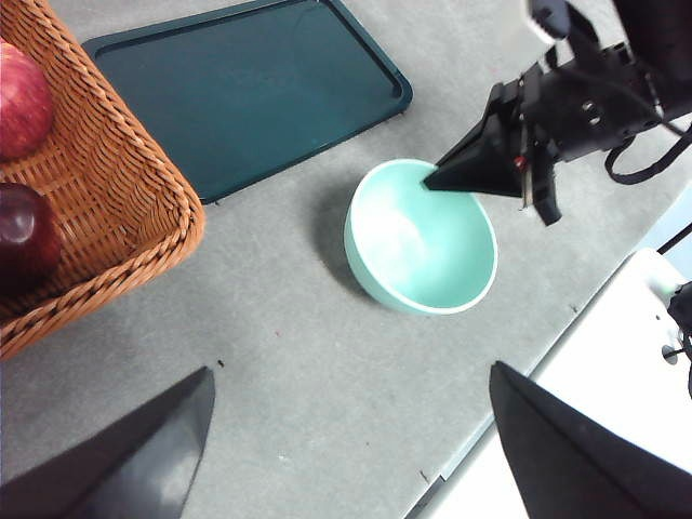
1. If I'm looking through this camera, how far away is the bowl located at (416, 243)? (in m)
Approximately 0.418 meters.
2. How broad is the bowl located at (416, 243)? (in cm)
Approximately 12.0 centimeters.
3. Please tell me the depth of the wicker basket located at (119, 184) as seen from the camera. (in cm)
Approximately 31.9 centimeters.
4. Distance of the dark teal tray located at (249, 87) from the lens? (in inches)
Approximately 16.9 inches.
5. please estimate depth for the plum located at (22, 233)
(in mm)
Approximately 256 millimeters.
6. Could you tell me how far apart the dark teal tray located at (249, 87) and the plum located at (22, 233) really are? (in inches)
Approximately 9.2 inches.
